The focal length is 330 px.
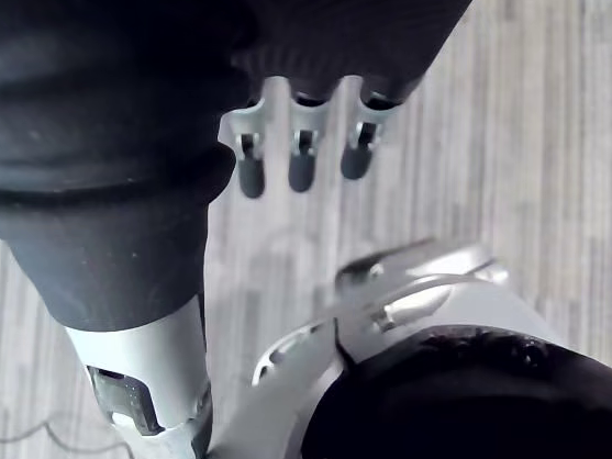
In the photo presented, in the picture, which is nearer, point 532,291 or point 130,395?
point 130,395

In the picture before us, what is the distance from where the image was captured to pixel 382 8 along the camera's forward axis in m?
0.081

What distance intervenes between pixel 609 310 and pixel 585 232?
4.93 inches

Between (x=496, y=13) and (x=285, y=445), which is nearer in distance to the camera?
(x=285, y=445)

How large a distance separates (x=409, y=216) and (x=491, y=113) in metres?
0.228

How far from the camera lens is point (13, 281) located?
2.565 ft

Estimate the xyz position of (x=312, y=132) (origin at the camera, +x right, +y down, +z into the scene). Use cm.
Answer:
(0.3, -4.8, 16.6)

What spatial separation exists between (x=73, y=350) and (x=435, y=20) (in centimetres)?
91.0

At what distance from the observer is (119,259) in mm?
60

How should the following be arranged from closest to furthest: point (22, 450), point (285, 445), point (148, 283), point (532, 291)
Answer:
point (148, 283) → point (285, 445) → point (532, 291) → point (22, 450)

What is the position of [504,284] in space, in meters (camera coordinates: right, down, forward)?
(0.328, 0.092, 0.559)

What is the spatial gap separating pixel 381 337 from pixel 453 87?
1.886 ft

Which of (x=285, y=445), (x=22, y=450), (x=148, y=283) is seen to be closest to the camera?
(x=148, y=283)

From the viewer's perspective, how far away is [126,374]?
0.228ft

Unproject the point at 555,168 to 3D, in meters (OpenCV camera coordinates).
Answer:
(0.412, -0.100, 0.570)

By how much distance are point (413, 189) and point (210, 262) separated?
0.422 metres

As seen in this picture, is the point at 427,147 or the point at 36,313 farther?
the point at 36,313

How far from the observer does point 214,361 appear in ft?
2.122

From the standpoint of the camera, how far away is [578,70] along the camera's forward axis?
586 millimetres

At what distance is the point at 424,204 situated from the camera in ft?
1.982

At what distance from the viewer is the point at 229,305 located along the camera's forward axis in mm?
654

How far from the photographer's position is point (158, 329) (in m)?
0.069

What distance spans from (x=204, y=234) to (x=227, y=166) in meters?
0.017
